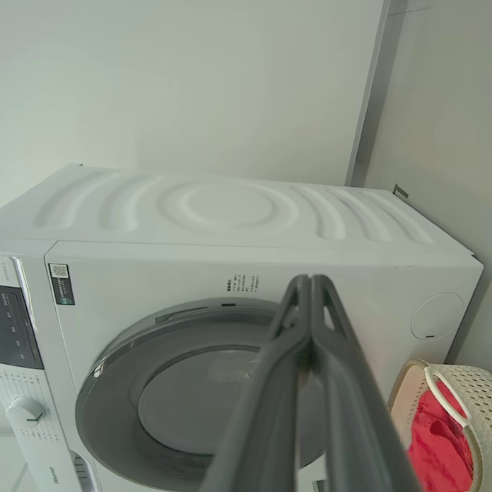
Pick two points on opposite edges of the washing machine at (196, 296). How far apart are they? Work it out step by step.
Real size: about 76.1 cm
Edges: (0, 399), (392, 195)
Size in pixels = sqrt((392 - 0)^2 + (399 - 195)^2) = 442 px
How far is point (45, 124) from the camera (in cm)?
85.0
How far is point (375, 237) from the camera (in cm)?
55.7
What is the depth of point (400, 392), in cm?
63.7
